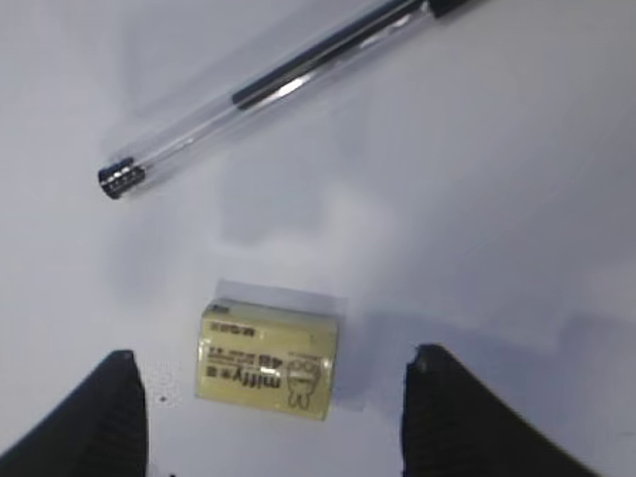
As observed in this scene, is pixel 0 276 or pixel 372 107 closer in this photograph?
pixel 372 107

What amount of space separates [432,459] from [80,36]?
0.121 m

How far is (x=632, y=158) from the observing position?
152 mm

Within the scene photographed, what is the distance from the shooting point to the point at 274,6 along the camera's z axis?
6.02 inches

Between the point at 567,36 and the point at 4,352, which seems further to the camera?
the point at 4,352

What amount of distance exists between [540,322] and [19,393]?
0.134m

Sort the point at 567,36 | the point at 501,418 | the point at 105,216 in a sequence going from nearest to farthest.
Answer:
the point at 501,418 < the point at 567,36 < the point at 105,216

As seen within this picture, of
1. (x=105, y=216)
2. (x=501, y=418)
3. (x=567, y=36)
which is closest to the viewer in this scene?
(x=501, y=418)

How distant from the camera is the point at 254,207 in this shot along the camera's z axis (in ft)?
0.540

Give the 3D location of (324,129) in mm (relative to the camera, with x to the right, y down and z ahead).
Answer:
(1, -25, 158)

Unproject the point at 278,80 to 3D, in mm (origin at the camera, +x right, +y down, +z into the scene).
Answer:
(-9, -35, 154)

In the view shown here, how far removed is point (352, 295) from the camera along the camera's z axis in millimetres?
167

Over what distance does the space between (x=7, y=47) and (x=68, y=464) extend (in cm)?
11.8

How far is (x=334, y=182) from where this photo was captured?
16.1 cm

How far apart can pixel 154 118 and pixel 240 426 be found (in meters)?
0.080

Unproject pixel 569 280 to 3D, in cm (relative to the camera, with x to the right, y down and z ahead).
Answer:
(5.6, 0.9, 16.0)

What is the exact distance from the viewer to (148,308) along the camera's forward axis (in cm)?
17.4

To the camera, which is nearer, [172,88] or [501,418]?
[501,418]

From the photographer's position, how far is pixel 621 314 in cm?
16.0

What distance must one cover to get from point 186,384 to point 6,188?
0.067 metres

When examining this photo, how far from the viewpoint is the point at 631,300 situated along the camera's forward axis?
0.523 ft

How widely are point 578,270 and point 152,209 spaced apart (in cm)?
9.9

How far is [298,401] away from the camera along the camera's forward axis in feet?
0.529
